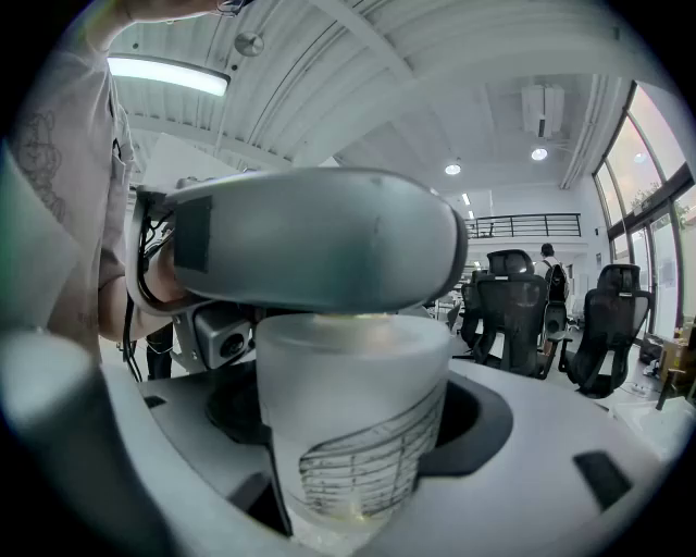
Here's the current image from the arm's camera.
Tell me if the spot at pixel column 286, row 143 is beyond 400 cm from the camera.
No.

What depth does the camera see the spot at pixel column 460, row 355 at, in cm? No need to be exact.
176 cm.

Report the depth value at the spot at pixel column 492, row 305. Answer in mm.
920 mm.

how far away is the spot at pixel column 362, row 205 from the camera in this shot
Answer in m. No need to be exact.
0.05 m.

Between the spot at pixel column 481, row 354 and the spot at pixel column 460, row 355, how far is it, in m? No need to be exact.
1.06 m.

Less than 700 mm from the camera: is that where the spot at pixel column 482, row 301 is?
No.

